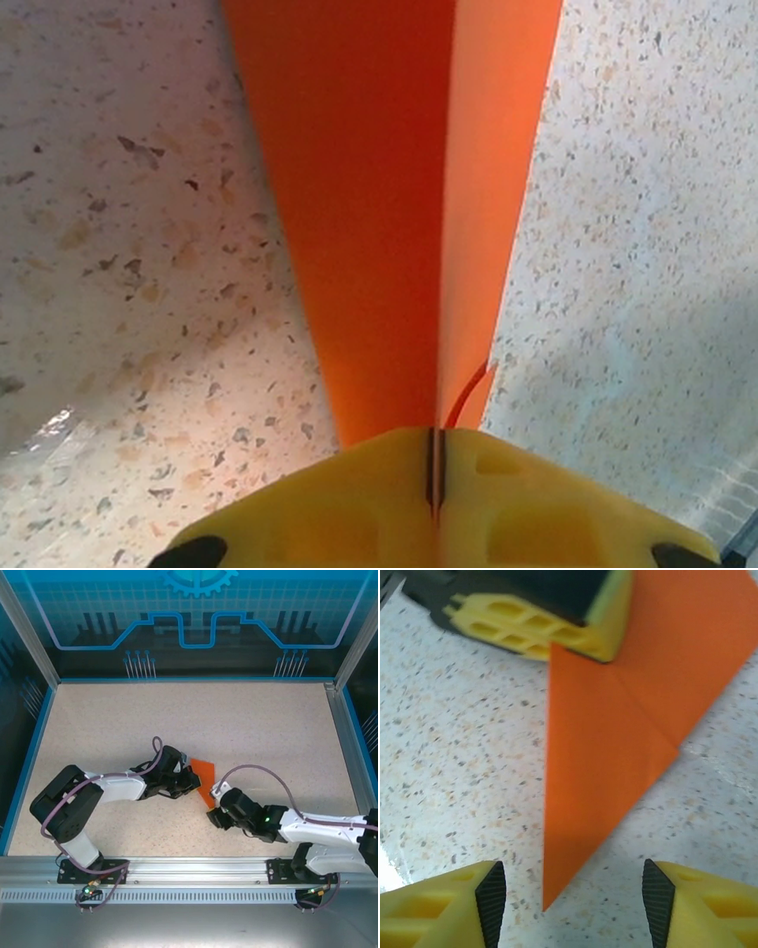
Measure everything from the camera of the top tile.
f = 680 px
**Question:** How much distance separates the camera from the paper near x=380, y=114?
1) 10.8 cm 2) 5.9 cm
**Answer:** 1) 10.8 cm

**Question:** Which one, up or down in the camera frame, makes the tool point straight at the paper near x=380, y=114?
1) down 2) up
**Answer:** 2) up

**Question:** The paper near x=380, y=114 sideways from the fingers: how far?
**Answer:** 1.0 cm left

